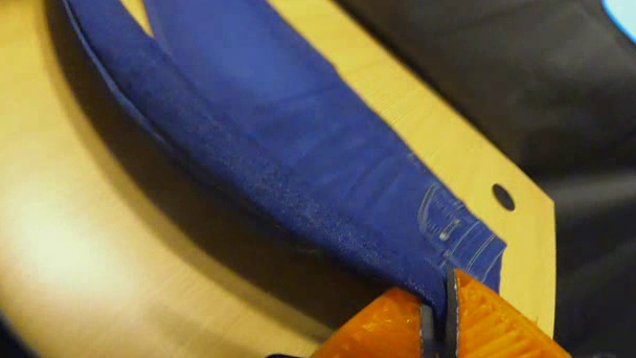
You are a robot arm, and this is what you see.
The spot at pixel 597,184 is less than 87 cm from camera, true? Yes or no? yes
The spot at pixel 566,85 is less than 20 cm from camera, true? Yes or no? no
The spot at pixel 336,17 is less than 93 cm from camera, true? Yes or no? yes
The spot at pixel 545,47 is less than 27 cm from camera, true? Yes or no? no
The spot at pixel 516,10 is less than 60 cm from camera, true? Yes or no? yes
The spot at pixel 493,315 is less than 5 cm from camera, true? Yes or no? no
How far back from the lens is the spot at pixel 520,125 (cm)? 49.3 cm or so.
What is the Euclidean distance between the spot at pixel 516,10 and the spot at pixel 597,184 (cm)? The distance is about 43.9 cm.
